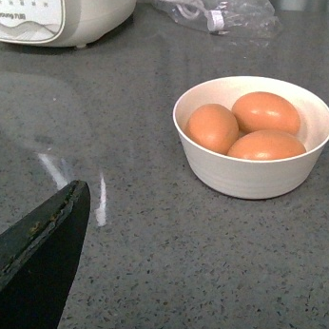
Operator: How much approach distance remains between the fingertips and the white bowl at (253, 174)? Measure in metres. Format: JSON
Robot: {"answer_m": 0.116}
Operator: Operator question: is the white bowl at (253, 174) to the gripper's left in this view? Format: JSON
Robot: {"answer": false}
